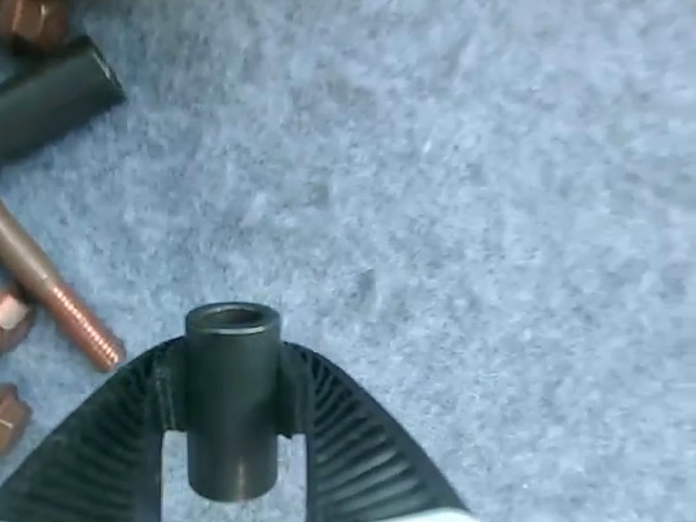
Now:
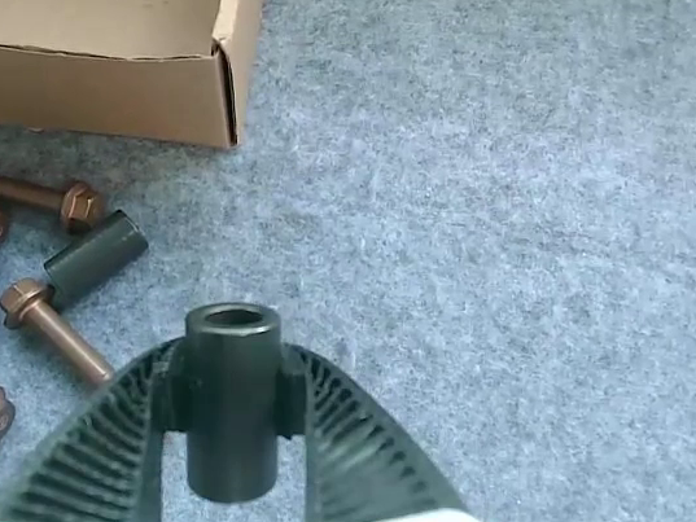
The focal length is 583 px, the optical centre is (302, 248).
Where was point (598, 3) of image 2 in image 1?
out of view
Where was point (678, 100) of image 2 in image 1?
out of view
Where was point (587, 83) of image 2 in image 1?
out of view
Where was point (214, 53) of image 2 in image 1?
out of view
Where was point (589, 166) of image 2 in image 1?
out of view
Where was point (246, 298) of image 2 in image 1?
[255, 193]
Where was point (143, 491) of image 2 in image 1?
on the gripper
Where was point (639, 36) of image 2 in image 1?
out of view
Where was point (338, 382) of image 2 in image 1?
on the gripper
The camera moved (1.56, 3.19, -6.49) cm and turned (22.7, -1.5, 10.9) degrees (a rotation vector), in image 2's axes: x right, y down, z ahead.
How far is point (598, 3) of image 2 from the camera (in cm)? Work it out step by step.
Match in image 1: out of view, so can't triangulate
Depth ~ 26.6 cm
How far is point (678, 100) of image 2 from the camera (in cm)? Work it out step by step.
Match in image 1: out of view, so can't triangulate
Depth ~ 25.3 cm
